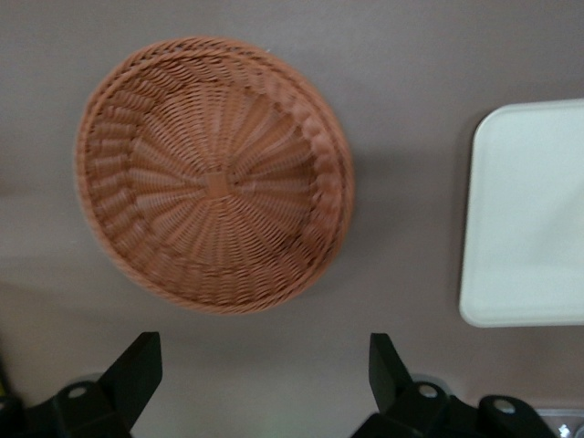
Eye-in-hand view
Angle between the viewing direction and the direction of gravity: 20 deg
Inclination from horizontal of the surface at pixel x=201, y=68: 67 deg
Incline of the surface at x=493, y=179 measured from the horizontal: 1 deg
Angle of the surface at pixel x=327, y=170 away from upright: 29 deg
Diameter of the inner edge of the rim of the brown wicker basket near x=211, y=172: 27.2 centimeters
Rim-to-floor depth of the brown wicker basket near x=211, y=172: 4.4 centimeters
